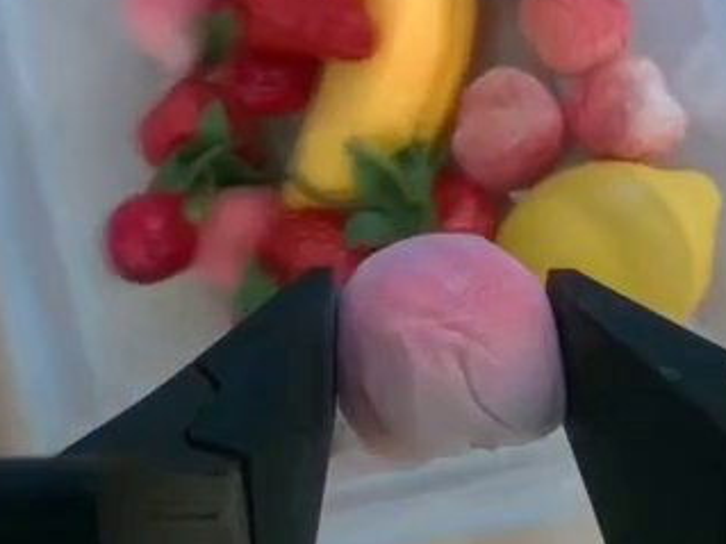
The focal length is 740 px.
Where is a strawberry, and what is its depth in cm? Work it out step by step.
Pixel: (149, 228)
Opposite edges: (105, 238), (196, 238)
Apparent size = 196 - 105 = 91 px
Real size: about 2.5 cm
Depth = focal length * real size / apparent size = 740 * 2.5 / 91 = 20.3 cm
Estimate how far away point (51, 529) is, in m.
0.035
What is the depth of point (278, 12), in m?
0.171
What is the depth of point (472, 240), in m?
0.102
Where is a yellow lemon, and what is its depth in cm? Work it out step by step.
Pixel: (613, 219)
Opposite edges: (528, 194), (714, 255)
Apparent size = sqrt((714 - 528)^2 + (255 - 194)^2) = 196 px
Real size: about 4.1 cm
Depth = focal length * real size / apparent size = 740 * 4.1 / 196 = 15.5 cm
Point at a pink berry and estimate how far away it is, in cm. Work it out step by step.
Pixel: (508, 142)
Opposite edges: (495, 188), (524, 71)
Apparent size = sqrt((524 - 495)^2 + (188 - 71)^2) = 121 px
Real size: about 2.9 cm
Depth = focal length * real size / apparent size = 740 * 2.9 / 121 = 17.7 cm
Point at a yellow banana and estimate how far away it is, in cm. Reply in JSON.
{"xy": [381, 105], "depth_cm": 17.5}
